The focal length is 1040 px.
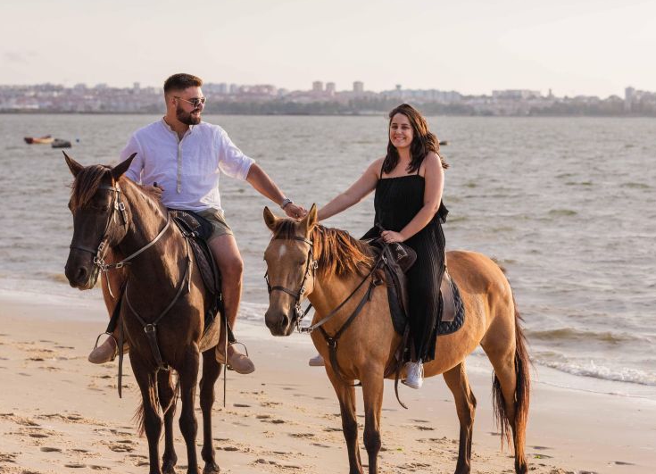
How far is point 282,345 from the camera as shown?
13.6 meters

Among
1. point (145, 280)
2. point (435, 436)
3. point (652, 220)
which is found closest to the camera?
point (145, 280)

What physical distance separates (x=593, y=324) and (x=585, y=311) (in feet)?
4.13

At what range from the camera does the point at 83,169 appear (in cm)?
612

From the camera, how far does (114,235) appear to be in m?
6.19

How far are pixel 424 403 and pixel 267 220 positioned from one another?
5.03m

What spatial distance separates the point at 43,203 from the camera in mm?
38181

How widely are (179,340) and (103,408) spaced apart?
10.4 feet

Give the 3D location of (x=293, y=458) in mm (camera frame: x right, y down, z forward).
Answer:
(-276, 1753, 8201)

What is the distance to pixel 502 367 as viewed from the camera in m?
7.93

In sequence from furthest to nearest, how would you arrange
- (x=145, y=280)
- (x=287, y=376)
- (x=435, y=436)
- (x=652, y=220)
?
1. (x=652, y=220)
2. (x=287, y=376)
3. (x=435, y=436)
4. (x=145, y=280)

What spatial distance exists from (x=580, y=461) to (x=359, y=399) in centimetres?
255

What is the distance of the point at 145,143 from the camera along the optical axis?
7251mm

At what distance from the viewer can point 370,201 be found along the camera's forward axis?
42.7m

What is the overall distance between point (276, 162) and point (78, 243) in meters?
67.0

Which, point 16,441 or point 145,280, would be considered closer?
point 145,280

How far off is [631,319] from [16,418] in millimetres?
11553

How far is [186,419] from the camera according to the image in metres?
6.77

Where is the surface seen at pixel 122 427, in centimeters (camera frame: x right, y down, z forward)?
(-174, 161, 876)

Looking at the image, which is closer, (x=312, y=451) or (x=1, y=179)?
(x=312, y=451)

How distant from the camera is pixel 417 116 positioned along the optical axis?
7.11 m

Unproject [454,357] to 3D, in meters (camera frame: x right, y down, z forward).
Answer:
(0.91, 0.86, 7.45)

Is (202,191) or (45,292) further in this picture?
(45,292)
